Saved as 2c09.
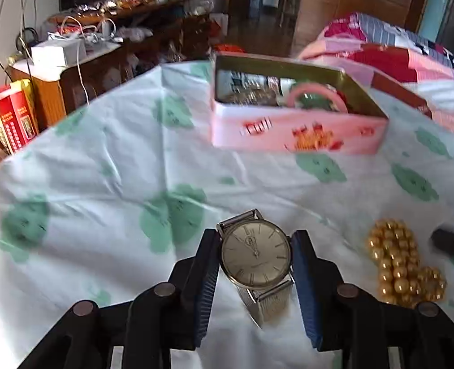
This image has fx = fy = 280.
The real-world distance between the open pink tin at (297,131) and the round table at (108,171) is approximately 18.1 cm.
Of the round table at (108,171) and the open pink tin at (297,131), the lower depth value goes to the round table.
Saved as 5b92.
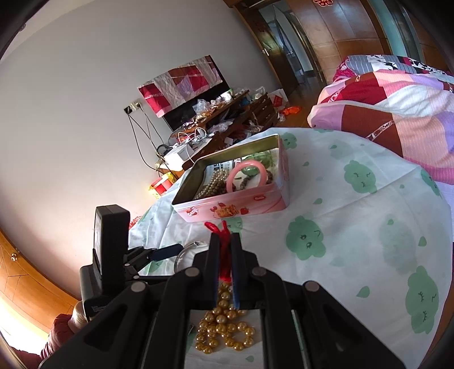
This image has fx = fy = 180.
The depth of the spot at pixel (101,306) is 10.6 cm.
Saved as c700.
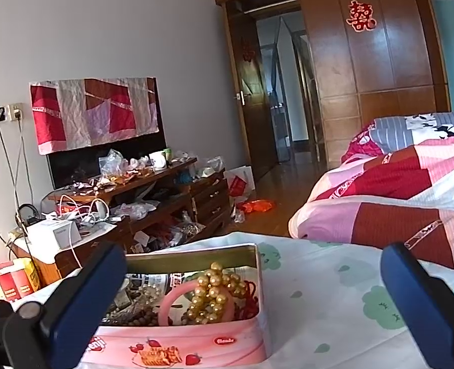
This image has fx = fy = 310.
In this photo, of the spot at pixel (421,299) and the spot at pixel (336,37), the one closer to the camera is the spot at pixel (421,299).
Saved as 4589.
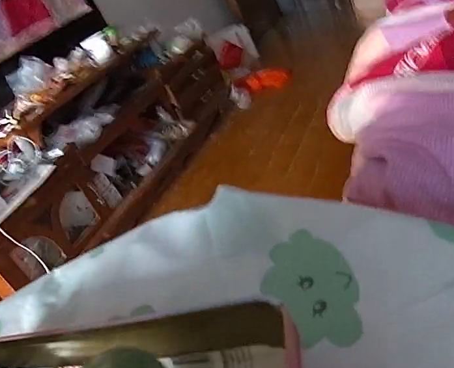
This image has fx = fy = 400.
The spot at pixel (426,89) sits 36.0 cm from the camera.
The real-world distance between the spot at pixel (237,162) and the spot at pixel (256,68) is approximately 110.9 cm.
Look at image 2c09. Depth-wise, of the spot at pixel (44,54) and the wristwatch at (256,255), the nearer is the wristwatch at (256,255).
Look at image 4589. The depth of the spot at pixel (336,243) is 18.7 cm.
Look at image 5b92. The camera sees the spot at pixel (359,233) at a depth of 13.9 cm.
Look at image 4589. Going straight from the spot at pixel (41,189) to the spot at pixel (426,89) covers 99.3 cm.
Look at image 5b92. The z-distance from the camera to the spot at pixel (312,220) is 19.1 cm.
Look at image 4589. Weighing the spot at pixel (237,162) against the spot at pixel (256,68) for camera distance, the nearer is the spot at pixel (237,162).
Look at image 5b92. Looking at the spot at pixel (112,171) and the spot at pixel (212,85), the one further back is the spot at pixel (212,85).
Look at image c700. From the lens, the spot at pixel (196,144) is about 264.1 cm away.
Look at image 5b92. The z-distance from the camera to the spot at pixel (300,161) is 28.0 cm.
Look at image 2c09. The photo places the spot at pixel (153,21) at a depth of 147.6 cm.
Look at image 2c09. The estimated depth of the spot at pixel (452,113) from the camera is 51.5 cm.
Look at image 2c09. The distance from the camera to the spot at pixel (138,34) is 121.7 cm.
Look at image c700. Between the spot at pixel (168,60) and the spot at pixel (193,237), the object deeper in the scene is the spot at pixel (168,60).
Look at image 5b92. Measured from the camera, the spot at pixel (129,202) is 143.5 cm away.
